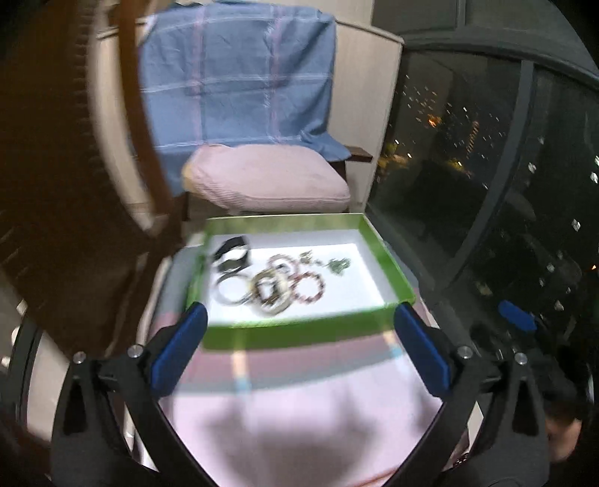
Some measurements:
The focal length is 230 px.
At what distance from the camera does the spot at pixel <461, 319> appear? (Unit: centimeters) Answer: about 70.8 centimeters
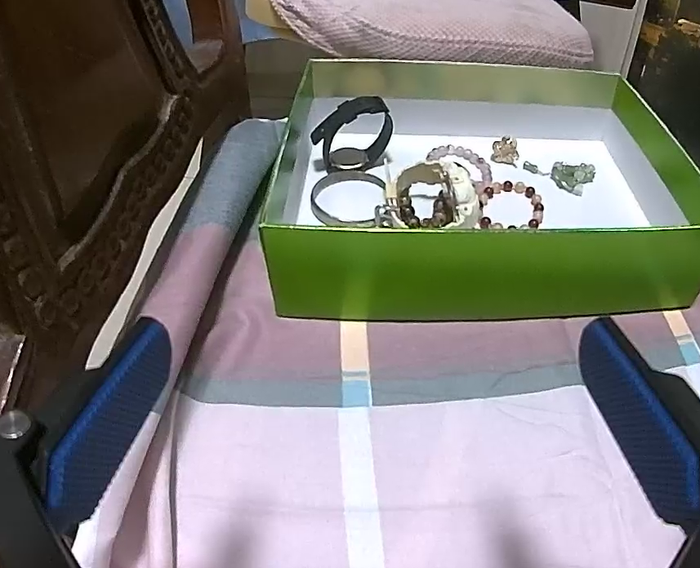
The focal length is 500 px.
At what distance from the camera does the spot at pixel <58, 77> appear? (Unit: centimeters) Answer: about 17.5 centimeters
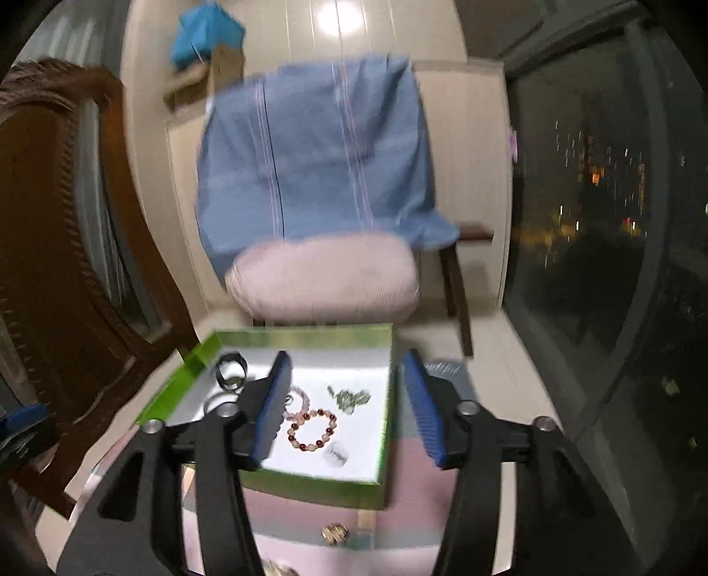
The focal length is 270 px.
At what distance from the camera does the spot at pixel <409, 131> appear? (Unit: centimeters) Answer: about 85.9 centimeters
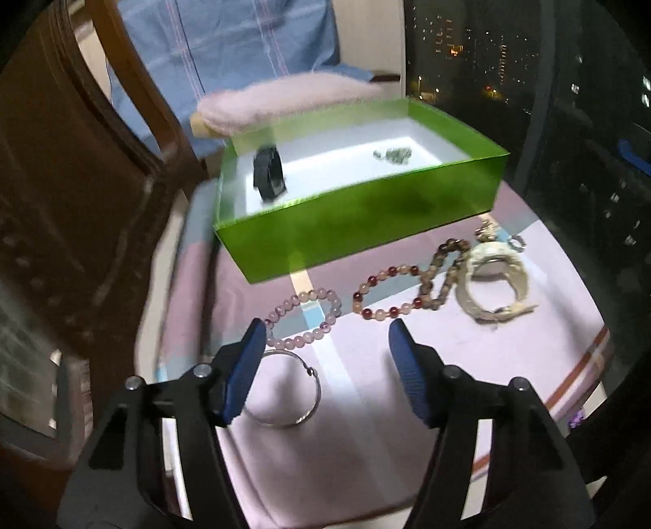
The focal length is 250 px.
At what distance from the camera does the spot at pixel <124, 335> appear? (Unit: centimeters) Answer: about 11.1 centimeters
